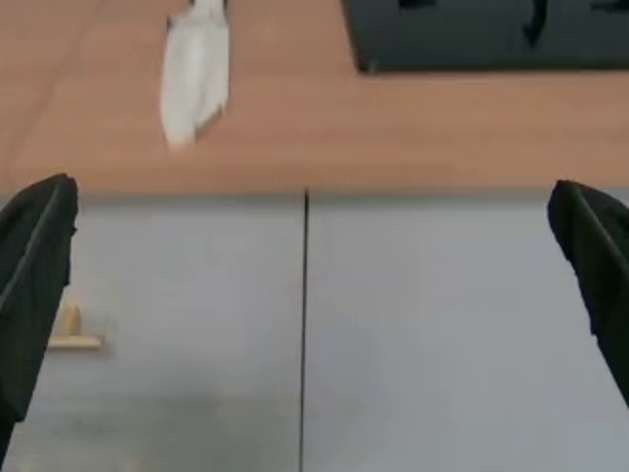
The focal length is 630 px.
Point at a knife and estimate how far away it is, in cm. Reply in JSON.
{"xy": [194, 50], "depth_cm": 39.5}
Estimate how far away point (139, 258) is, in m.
0.38
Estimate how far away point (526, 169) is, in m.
0.33
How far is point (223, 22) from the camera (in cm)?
43.0
